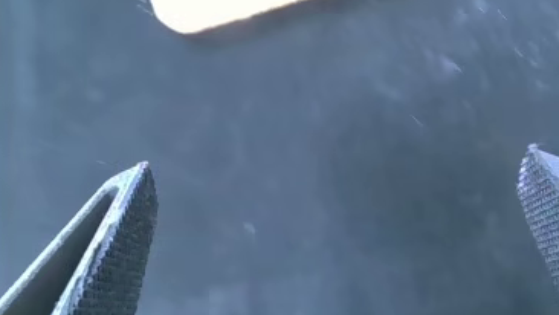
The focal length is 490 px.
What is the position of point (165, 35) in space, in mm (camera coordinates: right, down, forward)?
(-106, -113, 475)

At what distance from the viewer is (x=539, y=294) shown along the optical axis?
321 millimetres

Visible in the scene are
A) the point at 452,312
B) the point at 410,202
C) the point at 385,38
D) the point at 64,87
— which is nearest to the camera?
the point at 452,312

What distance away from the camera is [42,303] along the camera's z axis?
8.5 centimetres

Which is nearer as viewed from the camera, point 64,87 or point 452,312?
point 452,312

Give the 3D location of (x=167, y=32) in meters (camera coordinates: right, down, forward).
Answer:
(-0.105, -0.116, 0.476)

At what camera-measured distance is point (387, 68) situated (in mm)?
417

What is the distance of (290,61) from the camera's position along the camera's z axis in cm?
43.8

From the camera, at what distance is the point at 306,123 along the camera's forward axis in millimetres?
411

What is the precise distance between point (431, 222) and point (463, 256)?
0.033 metres

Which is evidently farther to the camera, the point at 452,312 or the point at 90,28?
the point at 90,28

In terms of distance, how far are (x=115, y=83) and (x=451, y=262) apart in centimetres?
33.1

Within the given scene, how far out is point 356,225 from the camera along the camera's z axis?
367 millimetres

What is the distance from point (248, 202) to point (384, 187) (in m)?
0.107

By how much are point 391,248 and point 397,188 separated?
0.152 feet

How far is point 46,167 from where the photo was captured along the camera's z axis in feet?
1.445

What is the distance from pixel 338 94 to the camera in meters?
0.416

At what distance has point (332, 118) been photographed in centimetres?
40.8

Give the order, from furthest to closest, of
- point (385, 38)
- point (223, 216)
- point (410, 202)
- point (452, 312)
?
point (385, 38) → point (223, 216) → point (410, 202) → point (452, 312)

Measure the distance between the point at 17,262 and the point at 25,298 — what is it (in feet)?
1.221

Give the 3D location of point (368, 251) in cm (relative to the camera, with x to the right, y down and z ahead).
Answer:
(6.6, 6.9, 35.8)

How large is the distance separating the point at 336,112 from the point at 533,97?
0.154 m
